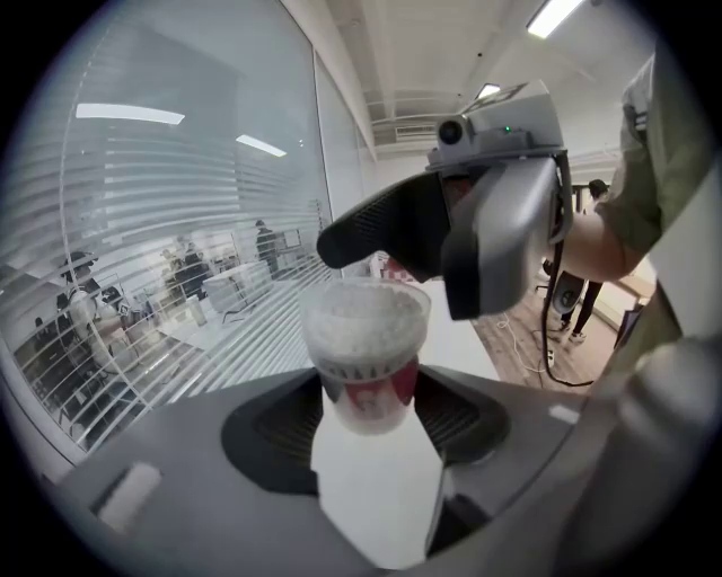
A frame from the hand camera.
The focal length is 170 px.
Input: How big is the depth gap between the spot at (281,174) and the spot at (236,148)?
(A) 39 cm
(B) 27 cm
(C) 56 cm
(D) 19 cm
Output: (D) 19 cm
Input: Am I right that the spot at (329,221) is closer to the camera than the spot at (342,138), or not?
(A) Yes
(B) No
Output: (A) Yes
Input: Given the spot at (313,171) and the spot at (211,295), return the one closer to the camera.
(A) the spot at (313,171)
(B) the spot at (211,295)
Output: (B) the spot at (211,295)
Input: Find the depth of the spot at (249,149).
(A) 16 cm
(B) 146 cm
(C) 33 cm
(D) 70 cm
Output: (C) 33 cm
Input: Quick check: how far is the spot at (249,149) from the spot at (342,138)?
(A) 106 cm
(B) 219 cm
(C) 153 cm
Output: (A) 106 cm
